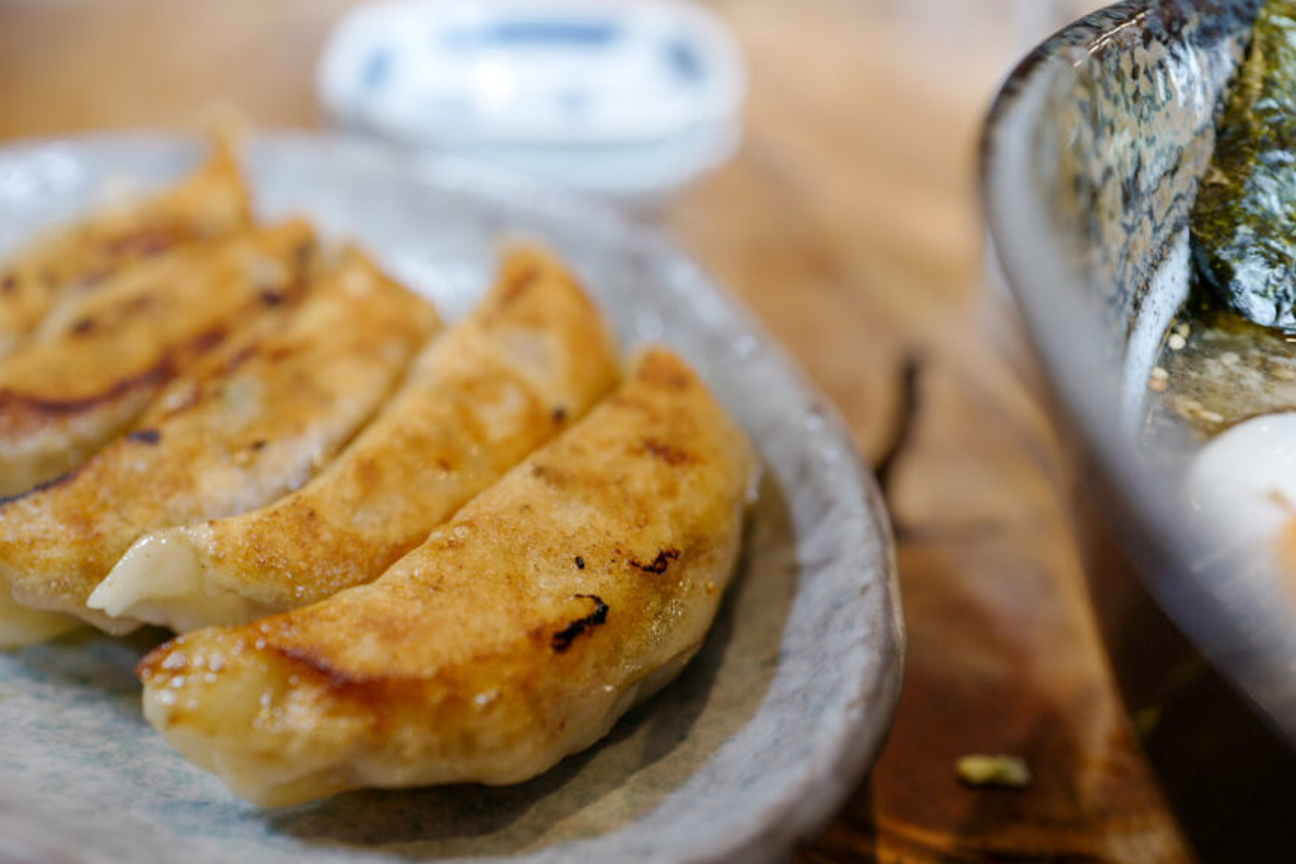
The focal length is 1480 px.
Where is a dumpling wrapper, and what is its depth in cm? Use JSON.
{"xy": [486, 617], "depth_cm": 16.9}
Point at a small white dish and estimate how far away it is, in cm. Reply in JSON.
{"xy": [545, 82], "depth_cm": 35.2}
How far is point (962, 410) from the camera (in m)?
0.26
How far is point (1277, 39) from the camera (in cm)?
19.4
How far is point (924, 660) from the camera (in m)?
0.21
